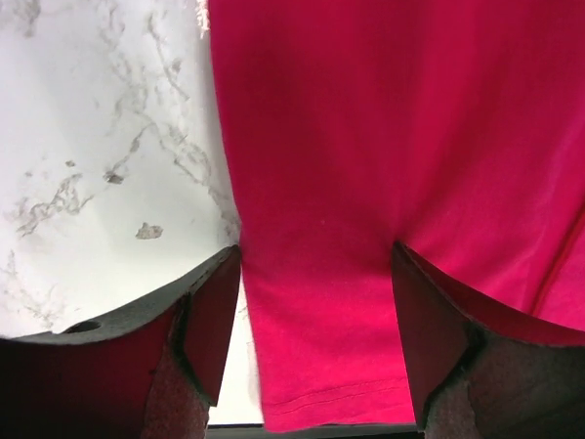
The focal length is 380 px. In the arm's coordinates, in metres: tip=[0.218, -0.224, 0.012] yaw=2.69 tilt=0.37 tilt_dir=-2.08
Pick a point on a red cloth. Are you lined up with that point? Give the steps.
Red cloth: pixel (433, 109)
Going straight down, the gripper lands at: (313, 254)
Offset right in the image ≈ 0.038 m
Offset up in the image ≈ 0.056 m
Image right, in the arm's axes = (cos(yaw), sin(yaw)) = (cos(2.69), sin(2.69)) = (-0.900, 0.436)
Image up, in the arm's axes = (-sin(yaw), cos(yaw)) = (-0.436, -0.900)
Move = offset right * image right + offset up * image up = 0.038 * (-0.900, 0.436) + 0.056 * (-0.436, -0.900) = (-0.059, -0.034) m
Target = tip + move = (0.218, -0.224) + (-0.059, -0.034) = (0.159, -0.258) m
Distance to move = sqrt((-0.059)^2 + (-0.034)^2) = 0.068 m
Lined up (within 0.02 m)? 0.068 >= 0.02, so no
